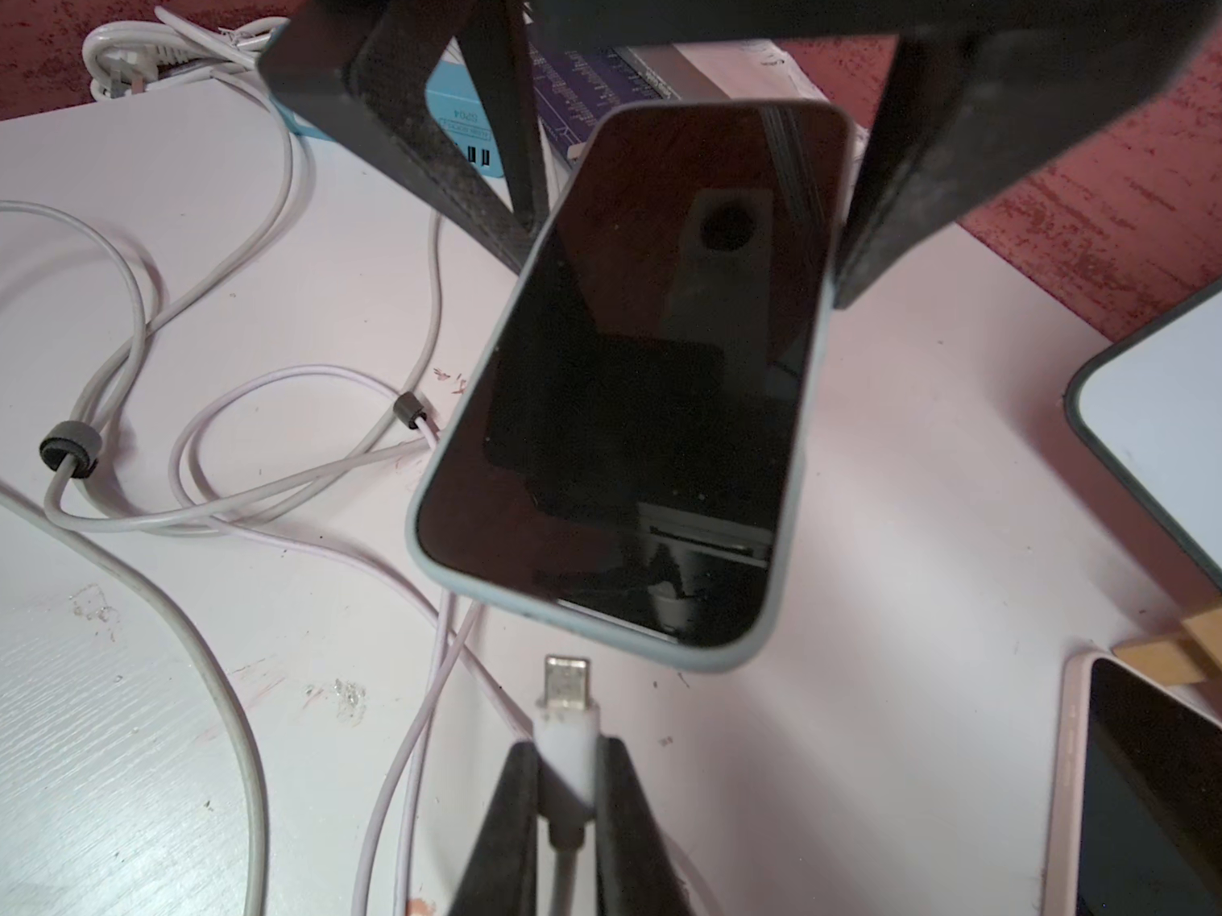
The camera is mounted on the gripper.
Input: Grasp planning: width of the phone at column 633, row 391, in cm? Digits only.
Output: 7.2
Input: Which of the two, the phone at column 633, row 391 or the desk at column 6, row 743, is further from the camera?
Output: desk
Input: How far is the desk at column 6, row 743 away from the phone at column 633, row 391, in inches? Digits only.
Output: 10.0
